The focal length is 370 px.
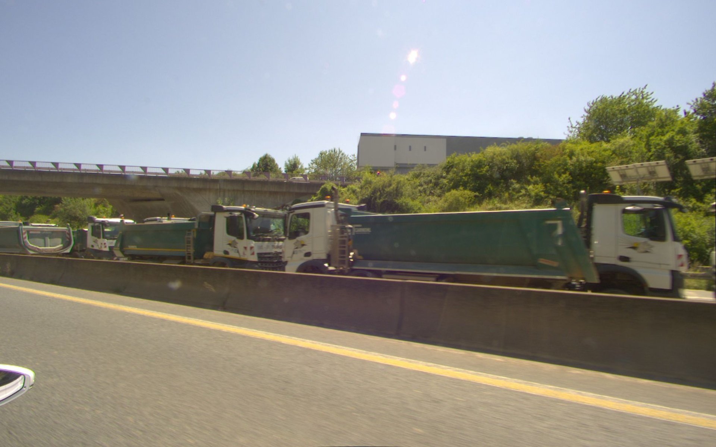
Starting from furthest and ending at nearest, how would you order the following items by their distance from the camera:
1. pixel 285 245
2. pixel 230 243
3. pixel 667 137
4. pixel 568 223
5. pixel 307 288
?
pixel 667 137 > pixel 230 243 > pixel 285 245 > pixel 568 223 > pixel 307 288

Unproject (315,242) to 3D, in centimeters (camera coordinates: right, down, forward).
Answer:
(-133, 35, 1133)

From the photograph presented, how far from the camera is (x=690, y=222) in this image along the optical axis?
21.3 m

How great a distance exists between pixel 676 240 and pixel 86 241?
29735 millimetres

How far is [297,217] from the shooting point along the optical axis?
38.9ft

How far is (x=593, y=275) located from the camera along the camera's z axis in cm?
766

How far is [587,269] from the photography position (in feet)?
25.1

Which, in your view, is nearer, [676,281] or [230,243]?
[676,281]

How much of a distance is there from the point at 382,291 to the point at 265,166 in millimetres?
60732

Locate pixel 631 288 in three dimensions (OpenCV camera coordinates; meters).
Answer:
(7.38, 1.52, 9.90)

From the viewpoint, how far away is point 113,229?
74.7ft

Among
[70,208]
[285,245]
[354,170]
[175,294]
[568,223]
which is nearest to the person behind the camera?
[568,223]

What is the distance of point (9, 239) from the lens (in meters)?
22.4

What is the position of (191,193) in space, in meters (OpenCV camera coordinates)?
(-20.24, -4.25, 44.37)

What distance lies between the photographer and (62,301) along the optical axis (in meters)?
8.33

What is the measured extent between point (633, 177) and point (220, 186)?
39.5 metres

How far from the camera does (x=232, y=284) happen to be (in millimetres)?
7718

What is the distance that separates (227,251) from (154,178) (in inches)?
1425

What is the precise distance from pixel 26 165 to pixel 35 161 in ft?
4.03

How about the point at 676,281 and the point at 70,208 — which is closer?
the point at 676,281

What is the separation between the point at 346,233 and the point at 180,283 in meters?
4.67

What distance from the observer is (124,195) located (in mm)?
46131
